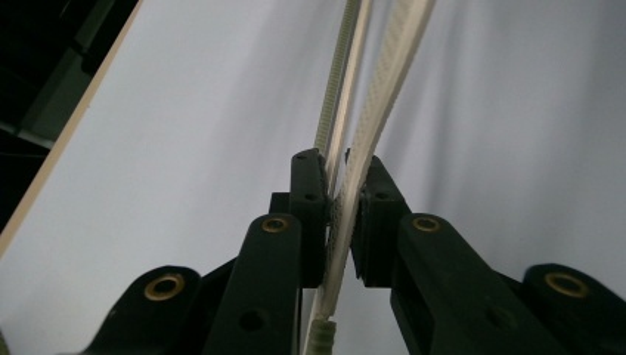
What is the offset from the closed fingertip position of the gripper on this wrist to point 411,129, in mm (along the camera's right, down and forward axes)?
(44, -19, 50)

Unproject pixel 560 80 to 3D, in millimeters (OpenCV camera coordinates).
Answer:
(105, -41, 135)

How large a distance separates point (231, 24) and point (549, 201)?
0.871 feet

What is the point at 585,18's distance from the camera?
13.9cm

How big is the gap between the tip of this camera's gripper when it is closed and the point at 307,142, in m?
0.081

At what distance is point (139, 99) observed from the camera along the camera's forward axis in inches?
12.19

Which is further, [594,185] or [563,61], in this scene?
[563,61]

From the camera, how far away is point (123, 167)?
278mm

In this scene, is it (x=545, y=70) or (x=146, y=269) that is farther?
(x=146, y=269)

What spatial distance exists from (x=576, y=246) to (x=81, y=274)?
31.1 centimetres

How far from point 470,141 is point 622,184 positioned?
5.3 cm

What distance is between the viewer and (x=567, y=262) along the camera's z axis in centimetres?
11.1

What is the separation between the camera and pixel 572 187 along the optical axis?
0.119 meters

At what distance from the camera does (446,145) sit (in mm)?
147

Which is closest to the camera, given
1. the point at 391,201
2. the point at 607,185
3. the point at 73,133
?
the point at 391,201

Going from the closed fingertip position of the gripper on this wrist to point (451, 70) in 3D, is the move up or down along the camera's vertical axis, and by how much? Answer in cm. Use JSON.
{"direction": "up", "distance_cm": 4.9}

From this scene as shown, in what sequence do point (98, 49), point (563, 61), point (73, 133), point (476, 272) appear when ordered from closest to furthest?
point (476, 272) → point (563, 61) → point (73, 133) → point (98, 49)

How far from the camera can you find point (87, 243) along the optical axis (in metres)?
0.262

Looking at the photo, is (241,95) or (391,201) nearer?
(391,201)

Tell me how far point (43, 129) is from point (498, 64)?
1.804m

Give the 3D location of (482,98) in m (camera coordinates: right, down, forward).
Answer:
(0.078, -0.037, 0.147)

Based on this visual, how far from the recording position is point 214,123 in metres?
0.236

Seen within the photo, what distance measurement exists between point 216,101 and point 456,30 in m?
0.170

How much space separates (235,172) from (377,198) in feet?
0.464

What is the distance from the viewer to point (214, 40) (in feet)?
0.922

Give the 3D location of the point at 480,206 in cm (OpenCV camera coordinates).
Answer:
(6.9, 1.2, 13.1)

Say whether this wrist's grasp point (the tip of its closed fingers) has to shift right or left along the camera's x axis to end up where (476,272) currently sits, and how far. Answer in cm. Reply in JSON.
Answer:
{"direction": "right", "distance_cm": 2.6}
